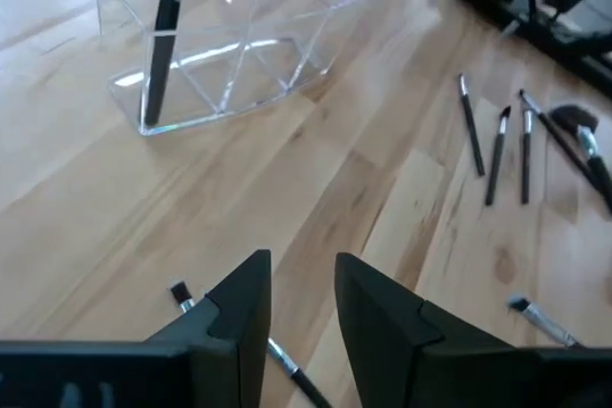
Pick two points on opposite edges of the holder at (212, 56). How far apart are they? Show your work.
Actual span ~ 18.1 cm
Opposite edges: (116, 67), (329, 67)
Apparent span = 329 - 116 = 213 px
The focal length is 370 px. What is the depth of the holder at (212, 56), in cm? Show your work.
Distance = focal length * actual span / apparent span = 370 * 18.1 / 213 = 31.4 cm
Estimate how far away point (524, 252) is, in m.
0.304
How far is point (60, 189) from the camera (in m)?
0.203
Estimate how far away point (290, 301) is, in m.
0.216
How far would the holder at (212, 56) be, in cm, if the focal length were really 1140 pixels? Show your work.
Distance = focal length * actual span / apparent span = 1140 * 18.1 / 213 = 96.9 cm
